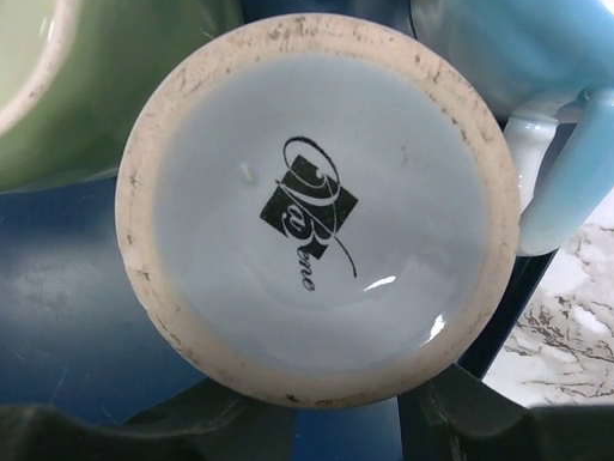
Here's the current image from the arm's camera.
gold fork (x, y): gold fork not visible
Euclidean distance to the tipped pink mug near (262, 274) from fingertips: no tipped pink mug in this image
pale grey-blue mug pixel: (315, 216)
